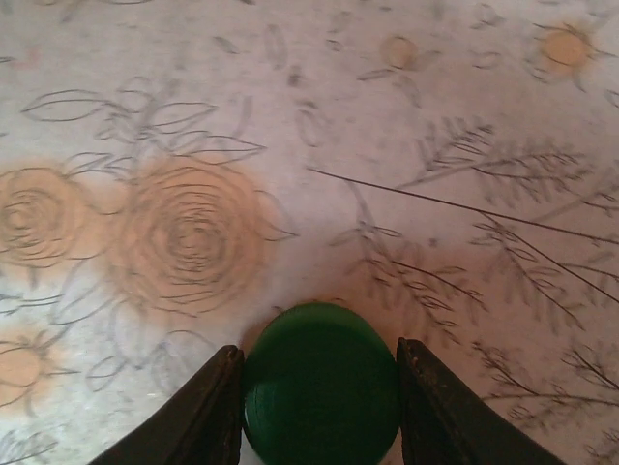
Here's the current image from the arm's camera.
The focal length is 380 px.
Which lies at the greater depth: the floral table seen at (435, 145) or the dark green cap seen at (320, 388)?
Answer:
floral table
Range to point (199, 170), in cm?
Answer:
10.0
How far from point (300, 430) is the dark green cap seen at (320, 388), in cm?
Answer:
1.0
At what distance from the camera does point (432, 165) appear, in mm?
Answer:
104
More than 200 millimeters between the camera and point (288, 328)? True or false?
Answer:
false
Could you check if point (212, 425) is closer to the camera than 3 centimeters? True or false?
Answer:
false
